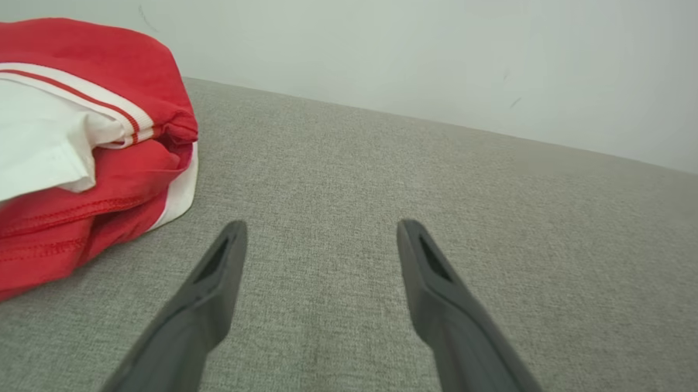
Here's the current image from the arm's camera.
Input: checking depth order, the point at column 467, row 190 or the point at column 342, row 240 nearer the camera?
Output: The point at column 342, row 240 is nearer the lens.
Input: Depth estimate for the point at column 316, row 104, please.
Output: Maybe 38.9 cm.
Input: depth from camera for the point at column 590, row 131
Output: The point at column 590, row 131 sits about 63.8 cm away.
